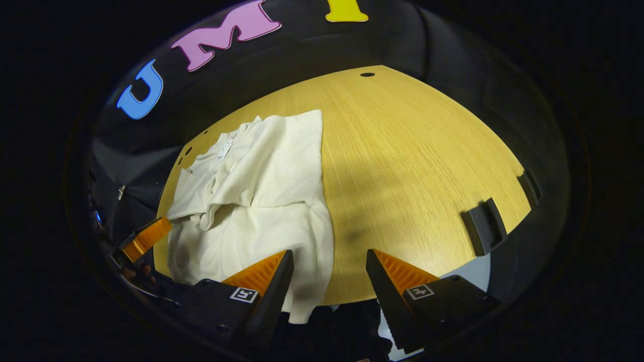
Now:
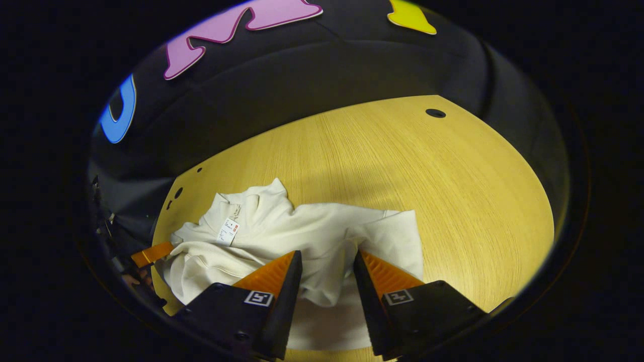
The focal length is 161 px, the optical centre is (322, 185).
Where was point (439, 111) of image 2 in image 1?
[373, 74]
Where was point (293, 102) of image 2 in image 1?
[271, 80]
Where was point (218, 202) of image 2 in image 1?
[223, 137]
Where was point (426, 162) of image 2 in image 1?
[341, 97]
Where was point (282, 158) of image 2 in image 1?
[263, 110]
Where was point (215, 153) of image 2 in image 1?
[219, 119]
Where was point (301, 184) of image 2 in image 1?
hidden
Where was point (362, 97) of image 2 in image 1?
[318, 73]
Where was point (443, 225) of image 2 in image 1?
[340, 118]
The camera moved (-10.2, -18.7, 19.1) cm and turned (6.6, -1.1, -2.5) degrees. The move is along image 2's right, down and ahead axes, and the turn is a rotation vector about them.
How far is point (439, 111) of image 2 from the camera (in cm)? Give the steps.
Match in image 1: (373, 74)
Lens distortion: too large to triangulate
Depth by eye: about 31.4 cm
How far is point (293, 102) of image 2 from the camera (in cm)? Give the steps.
Match in image 1: (271, 80)
Lens distortion: too large to triangulate
Depth by eye: about 38.2 cm
